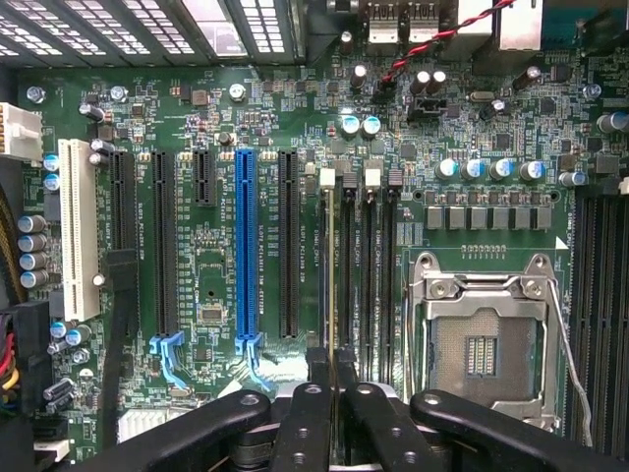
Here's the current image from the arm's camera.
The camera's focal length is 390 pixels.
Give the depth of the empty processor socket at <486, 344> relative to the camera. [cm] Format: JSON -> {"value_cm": 19.0}
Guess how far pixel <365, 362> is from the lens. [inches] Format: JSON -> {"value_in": 7.6}
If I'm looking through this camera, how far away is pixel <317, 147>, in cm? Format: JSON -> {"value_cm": 18.9}
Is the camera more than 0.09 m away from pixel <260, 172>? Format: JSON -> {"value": true}
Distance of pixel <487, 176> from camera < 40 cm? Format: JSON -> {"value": true}
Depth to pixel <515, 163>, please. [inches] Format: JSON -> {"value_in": 7.4}
